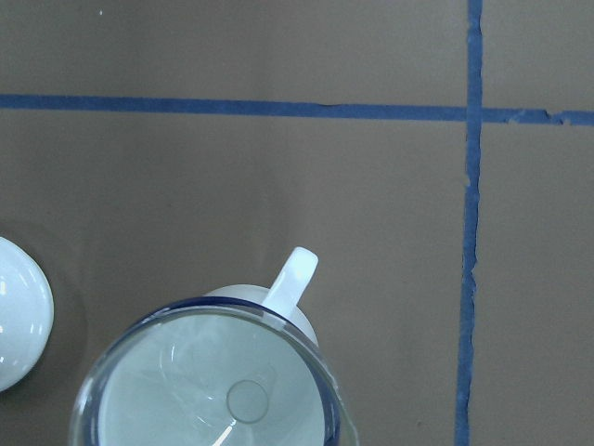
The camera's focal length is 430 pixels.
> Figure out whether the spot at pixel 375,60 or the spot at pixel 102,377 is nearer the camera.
The spot at pixel 102,377.
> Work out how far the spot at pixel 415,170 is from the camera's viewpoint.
Approximately 28.1 cm.
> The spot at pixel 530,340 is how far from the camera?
Approximately 28.0 cm.
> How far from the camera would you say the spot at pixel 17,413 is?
Approximately 28.6 cm.
